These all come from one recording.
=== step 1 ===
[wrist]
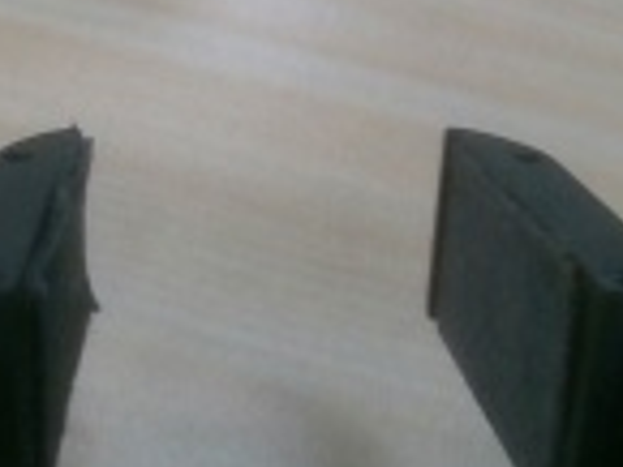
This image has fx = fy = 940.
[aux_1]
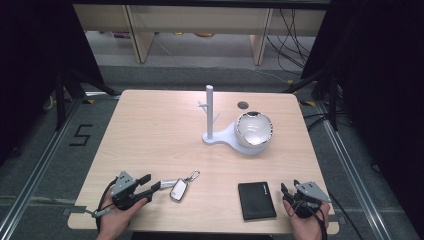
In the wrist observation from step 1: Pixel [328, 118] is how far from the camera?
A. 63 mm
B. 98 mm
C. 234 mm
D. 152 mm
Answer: D
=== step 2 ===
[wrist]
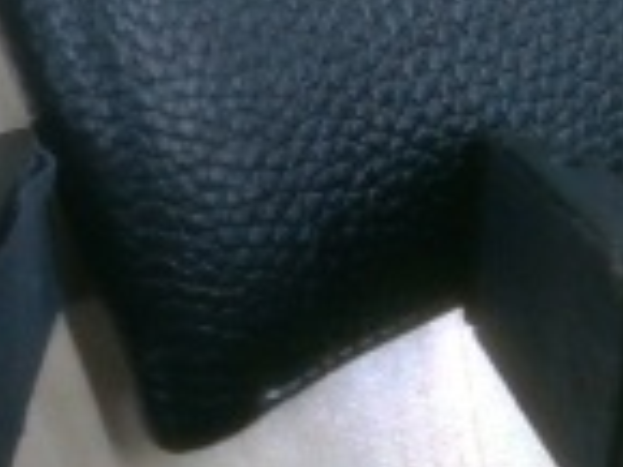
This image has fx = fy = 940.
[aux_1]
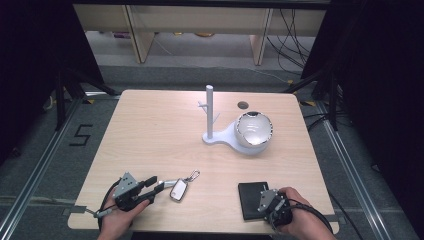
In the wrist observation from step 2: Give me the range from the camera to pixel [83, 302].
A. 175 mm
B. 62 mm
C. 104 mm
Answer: C
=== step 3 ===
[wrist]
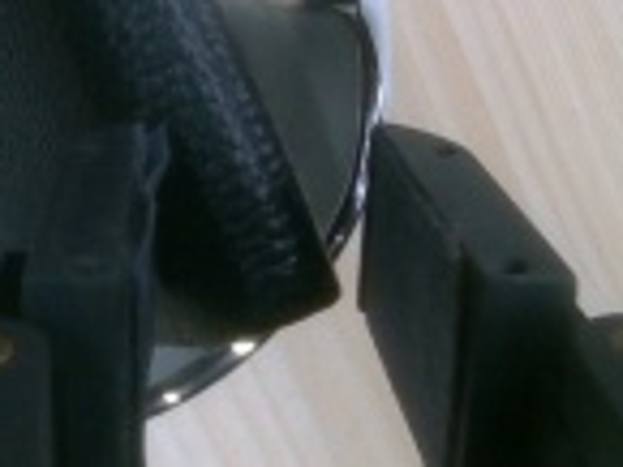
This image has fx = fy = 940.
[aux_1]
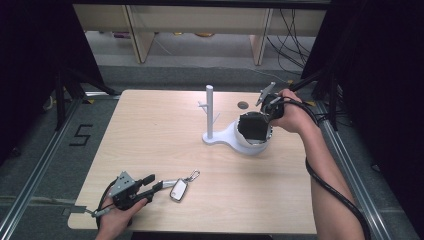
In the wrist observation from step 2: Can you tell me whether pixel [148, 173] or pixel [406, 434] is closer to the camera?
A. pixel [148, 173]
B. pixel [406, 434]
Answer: A
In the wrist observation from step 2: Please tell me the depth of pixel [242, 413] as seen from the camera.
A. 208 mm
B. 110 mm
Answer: B
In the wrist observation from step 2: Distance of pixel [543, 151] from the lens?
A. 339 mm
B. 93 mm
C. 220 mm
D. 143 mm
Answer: B
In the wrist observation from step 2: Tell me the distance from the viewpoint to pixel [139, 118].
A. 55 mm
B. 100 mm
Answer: B
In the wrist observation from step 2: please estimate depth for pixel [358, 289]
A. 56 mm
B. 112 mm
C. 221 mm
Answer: B
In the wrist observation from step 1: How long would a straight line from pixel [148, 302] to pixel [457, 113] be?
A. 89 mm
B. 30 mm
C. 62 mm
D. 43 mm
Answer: C
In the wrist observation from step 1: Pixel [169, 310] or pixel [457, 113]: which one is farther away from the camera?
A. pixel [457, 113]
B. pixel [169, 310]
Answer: A
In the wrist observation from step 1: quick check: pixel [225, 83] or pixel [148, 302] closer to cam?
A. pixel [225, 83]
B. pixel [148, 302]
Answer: B
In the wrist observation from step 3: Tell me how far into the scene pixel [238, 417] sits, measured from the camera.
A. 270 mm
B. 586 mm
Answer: A
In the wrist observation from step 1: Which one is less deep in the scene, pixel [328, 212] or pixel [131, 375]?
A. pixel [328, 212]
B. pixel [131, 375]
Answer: B
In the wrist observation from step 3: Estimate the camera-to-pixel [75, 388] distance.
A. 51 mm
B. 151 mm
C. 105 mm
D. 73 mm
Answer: D
